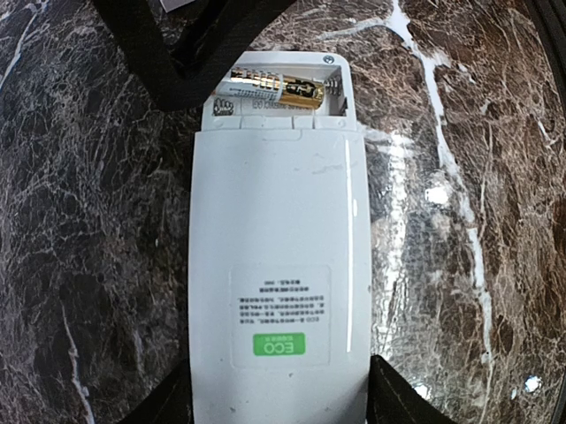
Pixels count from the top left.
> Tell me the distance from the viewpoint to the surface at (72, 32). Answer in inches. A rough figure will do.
About 5 in
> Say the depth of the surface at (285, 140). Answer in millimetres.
About 91 mm
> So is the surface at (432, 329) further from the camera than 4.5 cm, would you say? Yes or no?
Yes
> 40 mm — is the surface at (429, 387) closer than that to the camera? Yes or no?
No
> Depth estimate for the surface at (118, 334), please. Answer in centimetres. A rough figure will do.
About 10 cm
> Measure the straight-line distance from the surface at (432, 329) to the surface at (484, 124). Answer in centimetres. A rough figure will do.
About 9 cm
